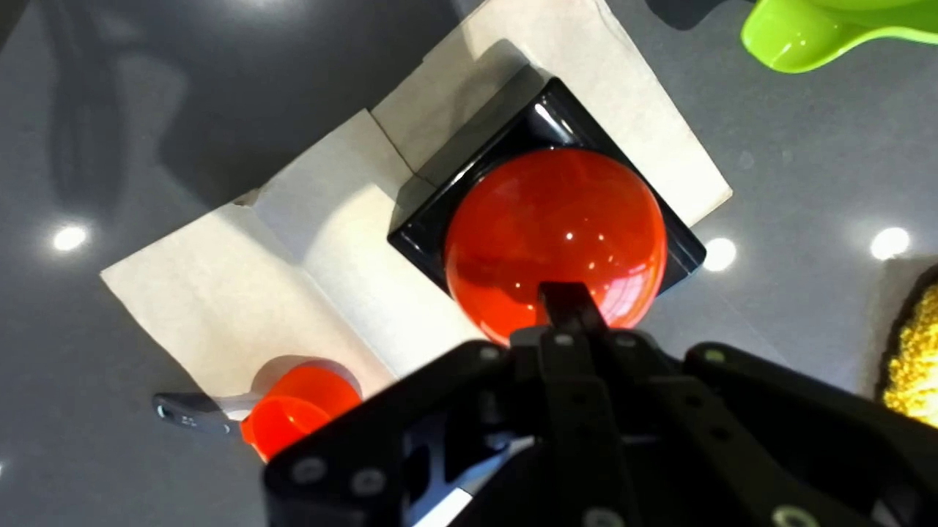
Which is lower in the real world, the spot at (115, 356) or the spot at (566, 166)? the spot at (115, 356)
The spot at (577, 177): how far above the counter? 10.2 centimeters
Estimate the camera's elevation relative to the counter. 28.5 centimeters
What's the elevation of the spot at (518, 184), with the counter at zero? 10.0 centimeters
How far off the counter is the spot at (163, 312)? 0.0 centimeters
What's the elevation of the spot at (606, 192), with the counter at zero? 10.7 centimeters
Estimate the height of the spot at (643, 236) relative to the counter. 11.3 centimeters
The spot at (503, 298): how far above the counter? 11.6 centimeters
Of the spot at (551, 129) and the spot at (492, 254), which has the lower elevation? the spot at (551, 129)
